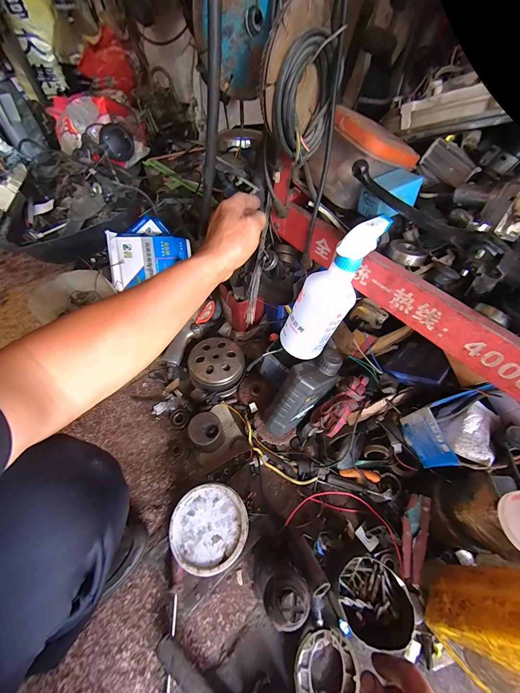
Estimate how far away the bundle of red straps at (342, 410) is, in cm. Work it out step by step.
Edge pixels: (316, 430), (368, 377)
True size ~ 15.2 cm
Size in the image = sqrt((368 - 316)**2 + (430 - 377)**2) = 74 px
Focal length ~ 270 px
Distance from the camera = focal length * true size / size in the image = 270 * 15.2 / 74 = 55.5 cm
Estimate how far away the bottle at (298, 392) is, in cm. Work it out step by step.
Edge pixels: (337, 351), (266, 428)
True size ~ 21.4 cm
Size in the image = sqrt((337 - 266)**2 + (428 - 351)**2) = 105 px
Distance from the camera = focal length * true size / size in the image = 270 * 21.4 / 105 = 55.0 cm
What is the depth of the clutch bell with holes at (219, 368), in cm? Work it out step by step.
Edge pixels: (187, 365), (245, 365)
True size ~ 14.2 cm
Size in the image = 245 - 187 = 58 px
Distance from the camera = focal length * true size / size in the image = 270 * 14.2 / 58 = 66.1 cm
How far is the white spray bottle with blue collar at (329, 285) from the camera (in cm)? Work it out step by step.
Edge pixels: (372, 218), (301, 360)
True size ~ 21.6 cm
Size in the image = sqrt((372 - 301)**2 + (360 - 218)**2) = 159 px
Distance from the camera = focal length * true size / size in the image = 270 * 21.6 / 159 = 36.7 cm
